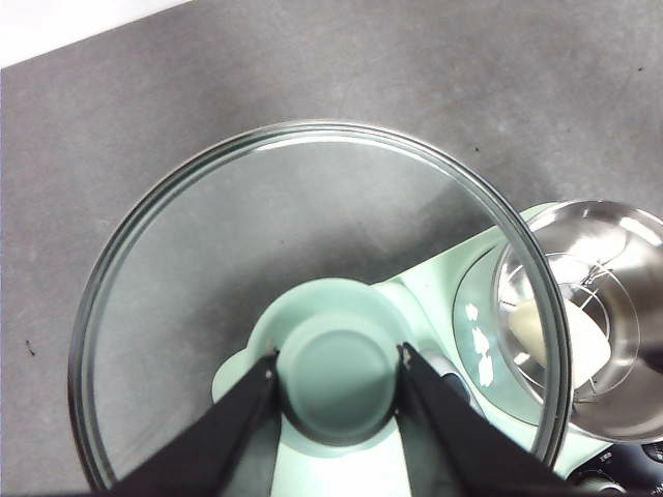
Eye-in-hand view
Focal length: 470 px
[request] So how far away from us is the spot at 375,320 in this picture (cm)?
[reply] The camera is 11.8 cm from the spot at 375,320.
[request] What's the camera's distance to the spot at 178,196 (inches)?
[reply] That's 5.9 in.
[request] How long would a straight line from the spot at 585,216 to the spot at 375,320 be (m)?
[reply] 0.275 m or so.
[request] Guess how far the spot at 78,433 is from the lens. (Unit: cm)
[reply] Estimated at 13.9 cm.
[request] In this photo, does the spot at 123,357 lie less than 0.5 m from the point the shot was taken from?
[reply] yep
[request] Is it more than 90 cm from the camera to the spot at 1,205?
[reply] nope
